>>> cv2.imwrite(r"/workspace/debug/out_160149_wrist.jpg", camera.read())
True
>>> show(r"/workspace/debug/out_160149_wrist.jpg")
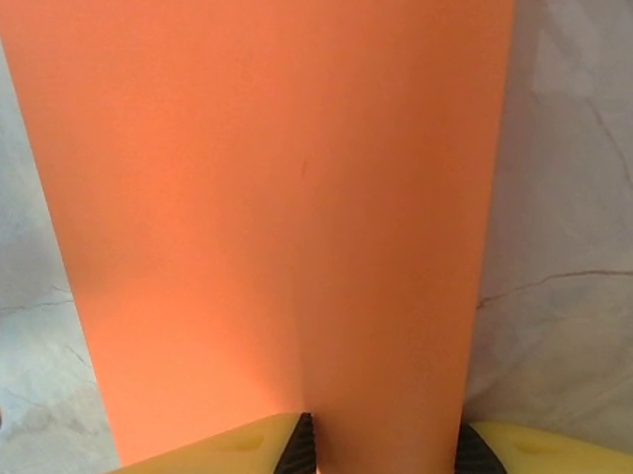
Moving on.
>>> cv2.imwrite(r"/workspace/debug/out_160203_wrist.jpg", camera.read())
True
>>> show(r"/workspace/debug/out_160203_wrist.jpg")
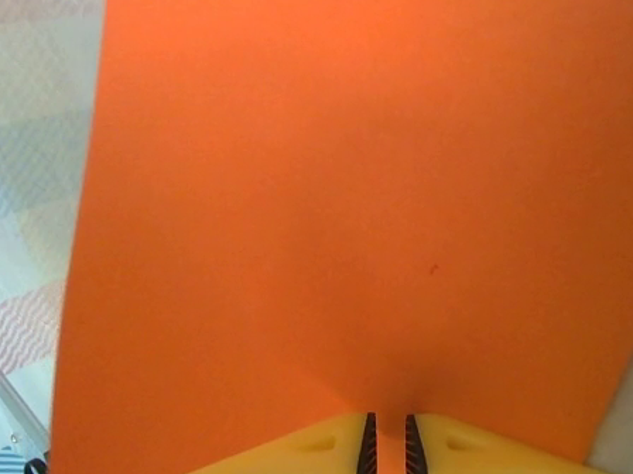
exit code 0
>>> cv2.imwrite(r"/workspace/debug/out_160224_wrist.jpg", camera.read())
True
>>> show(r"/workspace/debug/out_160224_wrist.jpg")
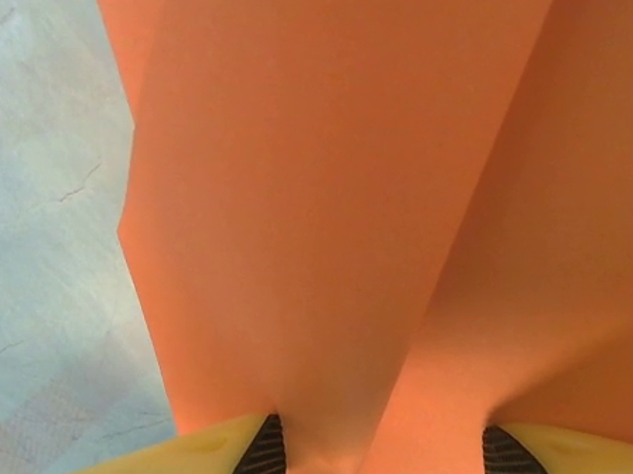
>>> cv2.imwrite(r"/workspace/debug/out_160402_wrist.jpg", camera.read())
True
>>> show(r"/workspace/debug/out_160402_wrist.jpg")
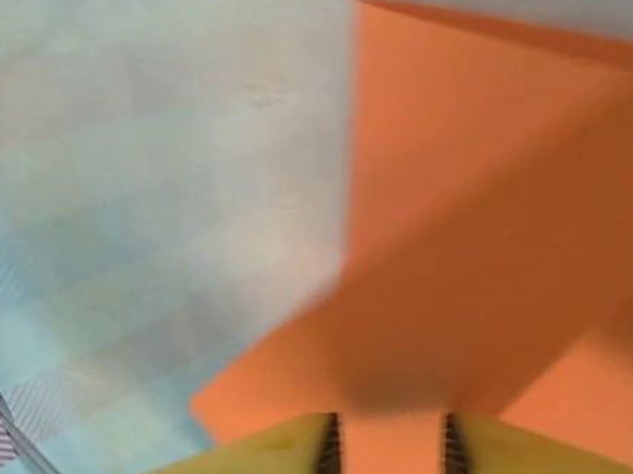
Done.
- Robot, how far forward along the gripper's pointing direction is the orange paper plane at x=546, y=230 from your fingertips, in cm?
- 1.9 cm
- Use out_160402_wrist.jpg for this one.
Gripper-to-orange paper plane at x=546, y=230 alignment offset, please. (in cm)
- 2.7 cm to the right / 3.0 cm up
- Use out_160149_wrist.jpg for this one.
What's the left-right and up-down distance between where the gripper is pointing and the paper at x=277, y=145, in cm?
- 1.7 cm to the left / 4.8 cm up
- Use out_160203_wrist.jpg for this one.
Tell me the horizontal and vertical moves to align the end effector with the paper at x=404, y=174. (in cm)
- 0.1 cm to the right / 4.7 cm up
